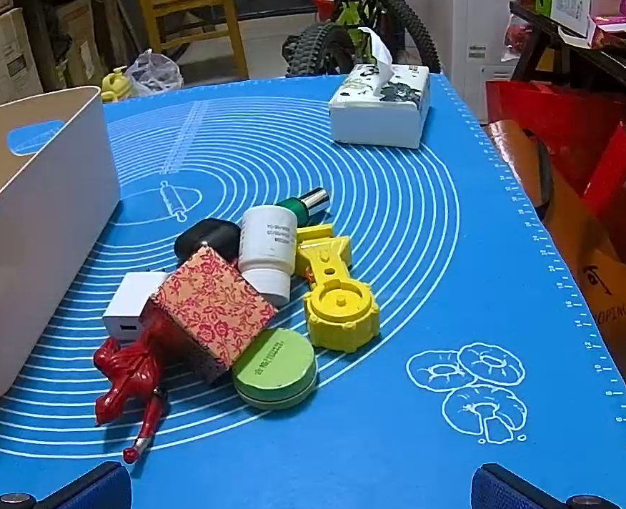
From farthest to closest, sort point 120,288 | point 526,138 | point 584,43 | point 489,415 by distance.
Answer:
1. point 584,43
2. point 526,138
3. point 120,288
4. point 489,415

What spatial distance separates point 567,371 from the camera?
0.297 meters

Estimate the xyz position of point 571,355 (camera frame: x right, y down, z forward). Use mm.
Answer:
(163, 59, 306)

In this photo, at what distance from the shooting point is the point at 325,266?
362mm

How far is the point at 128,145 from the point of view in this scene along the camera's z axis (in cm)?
62.1

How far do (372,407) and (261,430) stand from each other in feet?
0.207

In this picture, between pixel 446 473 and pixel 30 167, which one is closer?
pixel 446 473

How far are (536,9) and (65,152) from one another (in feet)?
3.796

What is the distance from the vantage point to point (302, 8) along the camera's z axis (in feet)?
10.424

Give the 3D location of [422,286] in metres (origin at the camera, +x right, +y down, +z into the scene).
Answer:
(0.076, 0.021, 0.369)

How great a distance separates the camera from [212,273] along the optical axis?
0.305 meters

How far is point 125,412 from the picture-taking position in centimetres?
29.5

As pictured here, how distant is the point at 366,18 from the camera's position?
1.133 metres

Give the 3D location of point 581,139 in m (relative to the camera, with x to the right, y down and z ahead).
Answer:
(0.590, -0.277, 1.070)

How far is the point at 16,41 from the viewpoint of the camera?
1146 mm

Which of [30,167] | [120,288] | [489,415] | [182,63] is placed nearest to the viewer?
[489,415]

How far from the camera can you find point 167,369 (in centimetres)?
31.9

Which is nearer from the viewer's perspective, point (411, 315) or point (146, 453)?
point (146, 453)

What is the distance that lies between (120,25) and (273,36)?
1028 mm

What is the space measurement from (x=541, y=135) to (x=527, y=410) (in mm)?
985

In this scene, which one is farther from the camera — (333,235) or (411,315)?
(333,235)

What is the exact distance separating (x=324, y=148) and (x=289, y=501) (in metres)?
0.390

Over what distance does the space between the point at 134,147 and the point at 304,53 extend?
1.184 feet
